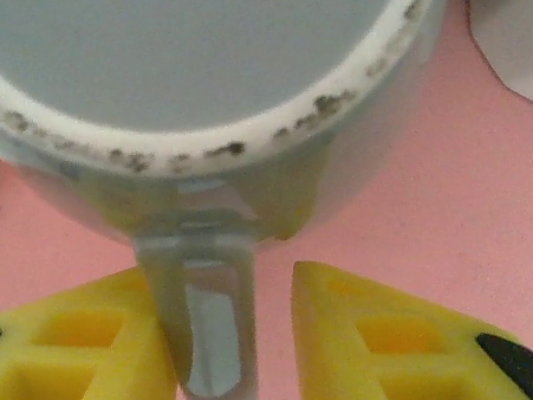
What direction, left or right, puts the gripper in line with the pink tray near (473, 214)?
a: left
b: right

b

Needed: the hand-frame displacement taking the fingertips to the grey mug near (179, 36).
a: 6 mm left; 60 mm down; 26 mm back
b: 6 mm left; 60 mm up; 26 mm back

b

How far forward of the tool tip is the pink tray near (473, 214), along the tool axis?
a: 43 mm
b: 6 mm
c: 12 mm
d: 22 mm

a

